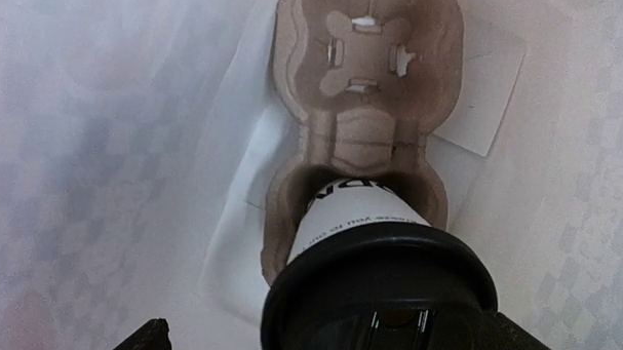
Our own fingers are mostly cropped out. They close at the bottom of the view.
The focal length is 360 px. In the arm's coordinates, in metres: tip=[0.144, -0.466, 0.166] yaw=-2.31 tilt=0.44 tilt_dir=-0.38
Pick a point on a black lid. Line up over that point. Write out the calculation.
Black lid: pixel (395, 346)
Going straight down, the gripper lands at: (359, 225)
Error right in the image ≈ 0.021 m
Error up in the image ≈ -0.008 m
Image right, in the arm's axes = (cos(yaw), sin(yaw)) = (cos(-2.31), sin(-2.31)) = (-0.674, -0.739)
Image up, in the arm's axes = (-sin(yaw), cos(yaw)) = (0.739, -0.674)
Move = error right * image right + error up * image up = 0.021 * (-0.674, -0.739) + (-0.008) * (0.739, -0.674) = (-0.020, -0.010) m
Goal = tip + move = (0.144, -0.466) + (-0.020, -0.010) = (0.124, -0.476) m
Distance to move = sqrt((-0.020)^2 + (-0.010)^2) = 0.022 m
Lined up to begin with (within 0.02 m)? 0.022 >= 0.02, so no
